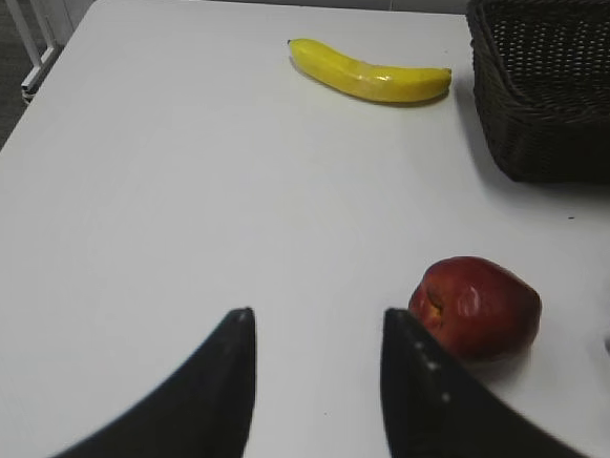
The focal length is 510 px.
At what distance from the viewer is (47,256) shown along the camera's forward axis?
15.92 inches

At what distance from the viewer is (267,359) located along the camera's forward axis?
1.172ft

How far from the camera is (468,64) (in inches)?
23.44

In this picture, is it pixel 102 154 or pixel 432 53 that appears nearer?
pixel 102 154

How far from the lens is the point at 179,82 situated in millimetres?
552

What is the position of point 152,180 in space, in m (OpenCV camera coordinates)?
(-0.135, -0.044, 0.460)

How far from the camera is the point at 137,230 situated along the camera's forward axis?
16.64 inches

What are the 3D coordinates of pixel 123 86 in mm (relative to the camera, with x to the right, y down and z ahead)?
(-192, -151, 544)

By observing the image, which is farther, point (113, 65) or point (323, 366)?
point (113, 65)

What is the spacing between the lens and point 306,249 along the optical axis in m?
0.42

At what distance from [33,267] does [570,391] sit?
397 mm

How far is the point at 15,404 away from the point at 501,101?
412 millimetres

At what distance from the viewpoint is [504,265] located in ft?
1.36

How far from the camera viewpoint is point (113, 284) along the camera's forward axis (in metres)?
0.39

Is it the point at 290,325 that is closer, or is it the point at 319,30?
the point at 290,325

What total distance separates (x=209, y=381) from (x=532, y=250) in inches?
15.60

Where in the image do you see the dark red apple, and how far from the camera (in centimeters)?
(477, 306), 31.3 centimeters

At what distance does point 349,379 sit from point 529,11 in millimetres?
417
